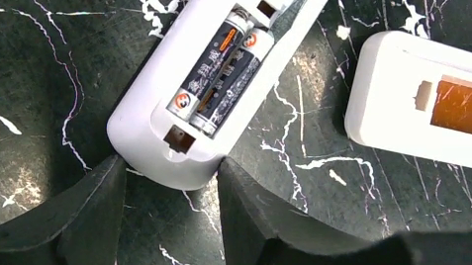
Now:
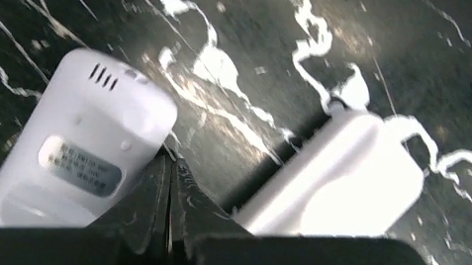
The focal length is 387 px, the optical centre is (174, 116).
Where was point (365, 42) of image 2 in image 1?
out of view
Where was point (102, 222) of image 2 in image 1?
on the gripper
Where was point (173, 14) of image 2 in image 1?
out of view
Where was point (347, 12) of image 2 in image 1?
out of view
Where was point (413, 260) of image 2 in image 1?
on the gripper
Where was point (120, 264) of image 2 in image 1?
on the gripper
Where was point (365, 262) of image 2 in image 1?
on the gripper
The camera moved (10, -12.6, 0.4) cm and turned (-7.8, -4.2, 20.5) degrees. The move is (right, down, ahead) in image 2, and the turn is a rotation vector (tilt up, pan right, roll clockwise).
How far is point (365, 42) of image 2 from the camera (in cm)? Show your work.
Same point in image 1: out of view, so can't triangulate
Estimated depth ≈ 16.0 cm
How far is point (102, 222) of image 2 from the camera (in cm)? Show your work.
Same point in image 1: it moves with the camera, so can't triangulate
Estimated depth ≈ 8.4 cm
